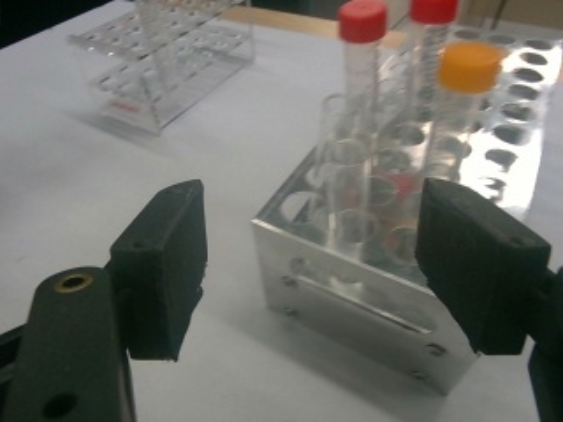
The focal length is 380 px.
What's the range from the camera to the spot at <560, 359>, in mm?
Somewhere near 67mm.
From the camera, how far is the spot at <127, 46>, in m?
About 0.30m.
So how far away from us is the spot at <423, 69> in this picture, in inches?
It's about 7in away.
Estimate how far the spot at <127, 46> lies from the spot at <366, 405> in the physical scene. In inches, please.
roughly 12in
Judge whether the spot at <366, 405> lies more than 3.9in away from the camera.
yes
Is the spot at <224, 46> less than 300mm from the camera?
no
